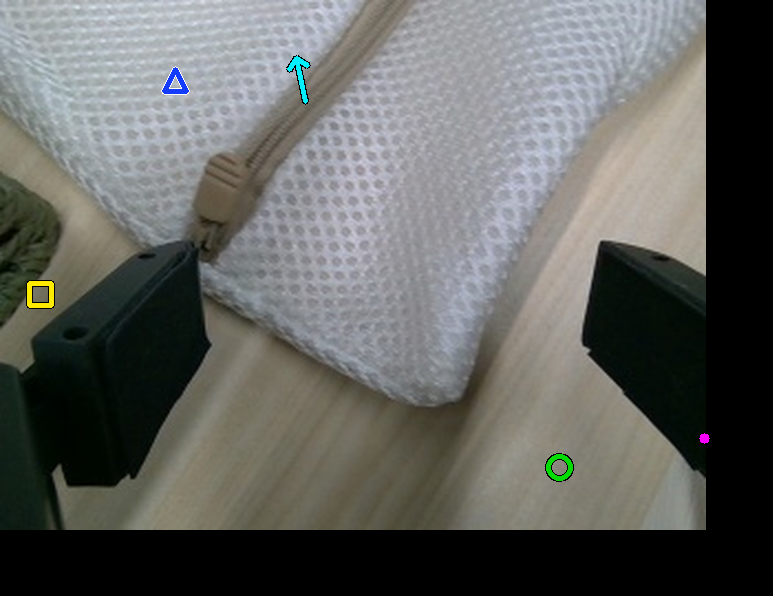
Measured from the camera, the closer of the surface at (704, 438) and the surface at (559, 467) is the surface at (704, 438).
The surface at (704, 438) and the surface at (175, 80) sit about 143 mm from each other.
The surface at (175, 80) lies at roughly 133 mm from the camera.
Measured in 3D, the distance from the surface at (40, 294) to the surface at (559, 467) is 144 mm.
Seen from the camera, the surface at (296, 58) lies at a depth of 135 mm.
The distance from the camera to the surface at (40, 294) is 126 mm.
